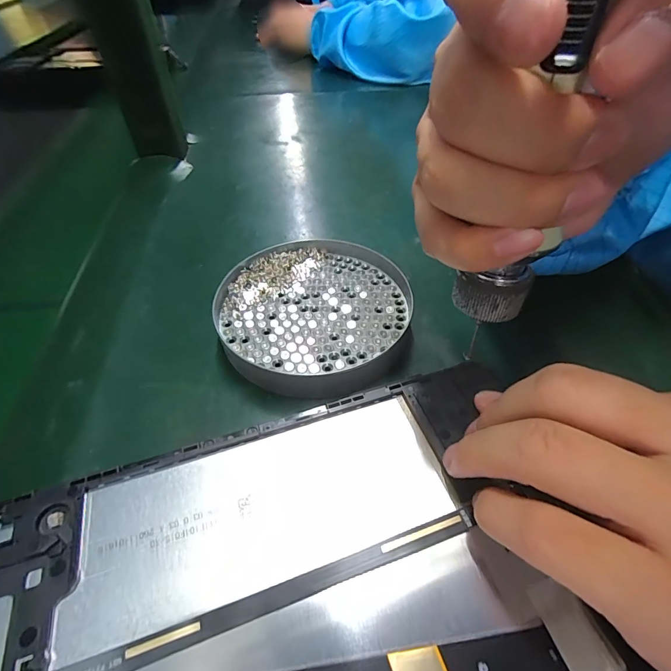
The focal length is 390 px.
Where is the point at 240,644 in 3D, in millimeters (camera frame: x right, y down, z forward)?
(-28, 91, 116)

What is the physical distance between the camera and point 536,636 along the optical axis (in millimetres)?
117

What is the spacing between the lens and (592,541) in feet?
0.320

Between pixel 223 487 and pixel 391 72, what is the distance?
628 mm

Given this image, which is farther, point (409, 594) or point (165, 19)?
point (165, 19)

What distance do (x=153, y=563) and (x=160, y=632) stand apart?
0.066ft

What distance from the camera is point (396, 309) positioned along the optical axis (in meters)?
0.233

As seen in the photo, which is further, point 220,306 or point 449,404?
point 220,306

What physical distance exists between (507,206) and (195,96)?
548 mm

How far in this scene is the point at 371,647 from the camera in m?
0.114

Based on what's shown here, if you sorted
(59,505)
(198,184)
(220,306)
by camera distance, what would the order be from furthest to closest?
1. (198,184)
2. (220,306)
3. (59,505)

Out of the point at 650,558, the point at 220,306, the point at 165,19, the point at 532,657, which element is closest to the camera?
the point at 650,558

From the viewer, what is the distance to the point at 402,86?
0.579 m

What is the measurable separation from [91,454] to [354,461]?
0.121 m

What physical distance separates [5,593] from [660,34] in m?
0.229

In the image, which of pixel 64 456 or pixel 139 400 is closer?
pixel 64 456

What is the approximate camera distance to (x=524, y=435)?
0.111 meters

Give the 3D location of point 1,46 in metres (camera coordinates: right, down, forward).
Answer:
(-0.909, -0.787, 1.052)

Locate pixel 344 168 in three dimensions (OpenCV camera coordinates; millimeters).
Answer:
(10, -167, 386)

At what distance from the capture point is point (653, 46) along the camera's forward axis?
0.082 metres

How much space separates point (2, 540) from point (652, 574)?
0.191 meters

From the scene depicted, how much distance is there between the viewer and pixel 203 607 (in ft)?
0.401

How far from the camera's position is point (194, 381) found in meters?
0.213
